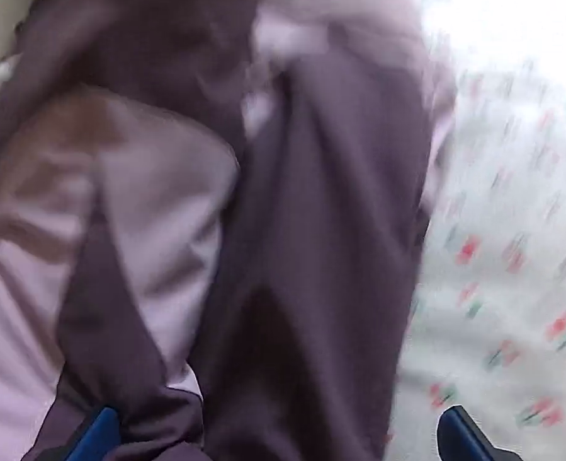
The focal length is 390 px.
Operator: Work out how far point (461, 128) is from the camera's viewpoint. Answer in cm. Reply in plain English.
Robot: Relative to the camera, point (461, 128) sits at a depth of 24.2 cm.
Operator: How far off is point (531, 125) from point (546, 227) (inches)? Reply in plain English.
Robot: The Euclidean distance from point (546, 227) to point (531, 125) measures 3.6 in.
